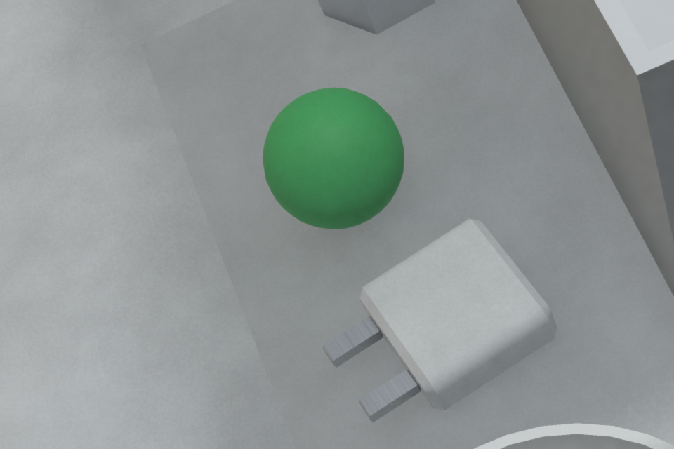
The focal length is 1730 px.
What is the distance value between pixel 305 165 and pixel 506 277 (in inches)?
2.64

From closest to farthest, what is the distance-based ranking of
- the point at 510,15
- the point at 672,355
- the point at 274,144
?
1. the point at 672,355
2. the point at 274,144
3. the point at 510,15

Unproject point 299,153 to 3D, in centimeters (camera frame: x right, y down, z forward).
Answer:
(-1.1, -2.1, 50.4)

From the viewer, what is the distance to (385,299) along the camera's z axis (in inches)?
19.49

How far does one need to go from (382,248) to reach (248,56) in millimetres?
97

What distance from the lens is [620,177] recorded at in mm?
494

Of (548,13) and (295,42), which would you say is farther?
(295,42)

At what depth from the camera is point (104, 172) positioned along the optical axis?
574 millimetres

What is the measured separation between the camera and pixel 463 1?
1.873ft

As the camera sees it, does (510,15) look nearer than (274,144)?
No

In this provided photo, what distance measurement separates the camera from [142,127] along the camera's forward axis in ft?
1.91

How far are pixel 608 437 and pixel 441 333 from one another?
0.214 feet

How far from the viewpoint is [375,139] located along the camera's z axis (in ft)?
1.66

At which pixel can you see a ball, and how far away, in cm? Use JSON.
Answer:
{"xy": [333, 158], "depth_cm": 50.1}

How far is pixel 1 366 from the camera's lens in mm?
543

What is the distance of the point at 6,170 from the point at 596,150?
7.92 inches

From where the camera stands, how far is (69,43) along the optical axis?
0.61 meters

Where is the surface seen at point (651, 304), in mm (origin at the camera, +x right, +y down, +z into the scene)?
(89, 23, 490)
